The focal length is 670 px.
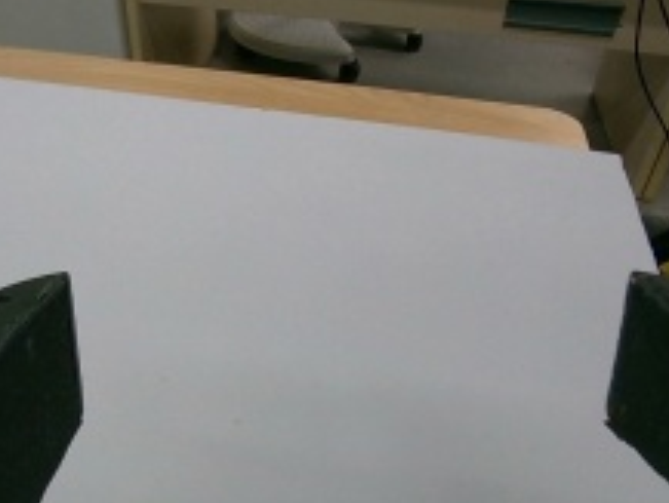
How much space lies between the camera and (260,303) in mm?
258

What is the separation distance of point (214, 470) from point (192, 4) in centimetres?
135.9

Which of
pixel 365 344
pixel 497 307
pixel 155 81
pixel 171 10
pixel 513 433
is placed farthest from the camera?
pixel 171 10

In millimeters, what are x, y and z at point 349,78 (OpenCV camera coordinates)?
(40, -485, 1904)

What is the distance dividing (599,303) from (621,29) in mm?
1175

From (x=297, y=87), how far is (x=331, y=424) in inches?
11.95

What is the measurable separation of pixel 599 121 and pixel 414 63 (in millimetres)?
563

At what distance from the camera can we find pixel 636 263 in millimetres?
296

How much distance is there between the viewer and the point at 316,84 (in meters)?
0.47

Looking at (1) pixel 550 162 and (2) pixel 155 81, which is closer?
(1) pixel 550 162

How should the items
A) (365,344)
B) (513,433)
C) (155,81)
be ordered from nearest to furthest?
(513,433)
(365,344)
(155,81)

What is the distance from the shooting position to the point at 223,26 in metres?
2.00

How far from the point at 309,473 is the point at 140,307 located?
0.10 meters

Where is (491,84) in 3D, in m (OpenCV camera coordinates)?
(0.443, -0.473, 1.949)

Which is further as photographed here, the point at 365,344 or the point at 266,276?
the point at 266,276

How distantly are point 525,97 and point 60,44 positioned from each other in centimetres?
121.6

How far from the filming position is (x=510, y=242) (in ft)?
0.99

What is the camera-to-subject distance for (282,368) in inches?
9.15

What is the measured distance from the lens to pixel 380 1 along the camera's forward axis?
1.33m

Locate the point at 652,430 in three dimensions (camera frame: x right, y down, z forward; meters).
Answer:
(0.043, 0.024, 0.093)

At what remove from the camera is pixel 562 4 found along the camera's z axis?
4.190 feet

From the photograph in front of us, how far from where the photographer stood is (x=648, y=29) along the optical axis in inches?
49.79

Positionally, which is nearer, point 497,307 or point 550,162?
point 497,307
